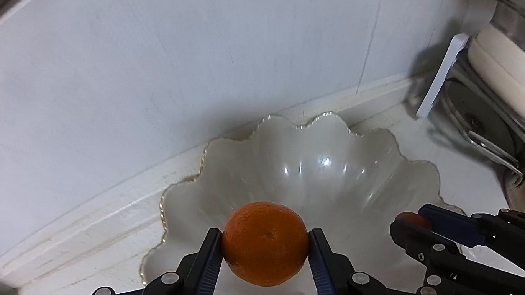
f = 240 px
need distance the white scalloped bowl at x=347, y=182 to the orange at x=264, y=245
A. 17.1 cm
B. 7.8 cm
A
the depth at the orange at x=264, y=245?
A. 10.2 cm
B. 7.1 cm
A
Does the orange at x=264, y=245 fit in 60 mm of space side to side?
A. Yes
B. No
A
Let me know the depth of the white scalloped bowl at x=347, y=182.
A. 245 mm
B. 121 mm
A
